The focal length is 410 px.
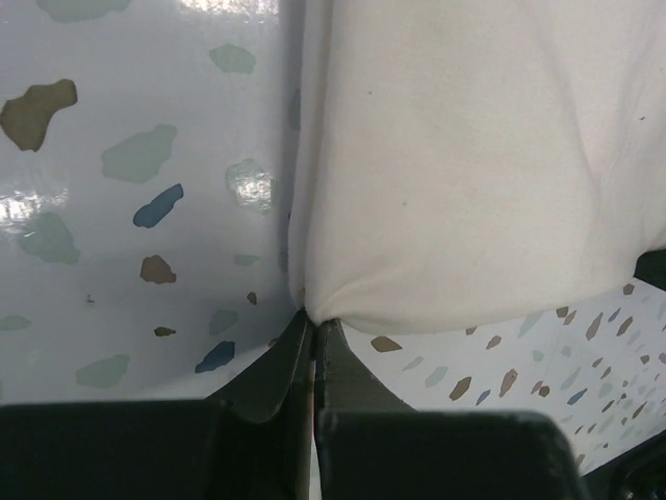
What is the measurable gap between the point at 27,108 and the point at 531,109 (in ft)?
0.52

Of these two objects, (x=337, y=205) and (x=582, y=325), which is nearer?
(x=337, y=205)

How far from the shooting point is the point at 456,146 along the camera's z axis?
14.6 centimetres

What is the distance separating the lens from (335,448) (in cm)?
3.1

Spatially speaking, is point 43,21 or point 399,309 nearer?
point 43,21

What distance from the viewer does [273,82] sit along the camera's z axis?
11.2cm

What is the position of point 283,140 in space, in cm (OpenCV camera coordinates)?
(-1.7, -3.3, 12.0)

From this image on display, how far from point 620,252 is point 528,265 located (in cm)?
7.2

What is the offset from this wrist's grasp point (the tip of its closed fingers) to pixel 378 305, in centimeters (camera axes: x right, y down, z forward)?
(2.3, -0.4, 0.7)

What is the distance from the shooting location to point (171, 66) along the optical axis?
10.0 cm

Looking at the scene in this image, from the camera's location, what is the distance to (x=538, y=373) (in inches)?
9.83

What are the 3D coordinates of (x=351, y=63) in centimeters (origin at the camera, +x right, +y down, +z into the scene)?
(0.3, -5.5, 11.7)

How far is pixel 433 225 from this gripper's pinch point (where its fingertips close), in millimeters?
57

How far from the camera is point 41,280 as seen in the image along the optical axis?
107 millimetres

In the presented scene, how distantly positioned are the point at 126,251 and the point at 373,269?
81 mm

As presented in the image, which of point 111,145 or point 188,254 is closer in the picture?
point 111,145

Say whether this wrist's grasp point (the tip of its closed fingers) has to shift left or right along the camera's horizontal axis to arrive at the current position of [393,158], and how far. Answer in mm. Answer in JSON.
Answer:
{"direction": "right", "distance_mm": 26}

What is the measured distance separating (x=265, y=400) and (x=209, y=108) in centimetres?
7.6

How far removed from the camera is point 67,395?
0.404 feet

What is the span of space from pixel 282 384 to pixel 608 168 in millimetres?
186

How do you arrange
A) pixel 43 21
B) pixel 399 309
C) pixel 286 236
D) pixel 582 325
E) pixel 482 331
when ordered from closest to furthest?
pixel 43 21 < pixel 286 236 < pixel 399 309 < pixel 482 331 < pixel 582 325

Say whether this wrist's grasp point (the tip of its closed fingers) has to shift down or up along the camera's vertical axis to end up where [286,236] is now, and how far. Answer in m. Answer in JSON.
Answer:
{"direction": "up", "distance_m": 0.030}

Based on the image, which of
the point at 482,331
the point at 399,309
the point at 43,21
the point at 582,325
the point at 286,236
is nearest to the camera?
the point at 43,21

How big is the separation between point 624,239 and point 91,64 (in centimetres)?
24.7

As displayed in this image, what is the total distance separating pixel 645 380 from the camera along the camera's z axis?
13.33 inches

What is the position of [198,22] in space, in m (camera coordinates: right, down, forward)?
(-0.035, -0.056, 0.098)

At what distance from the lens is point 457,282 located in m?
0.17
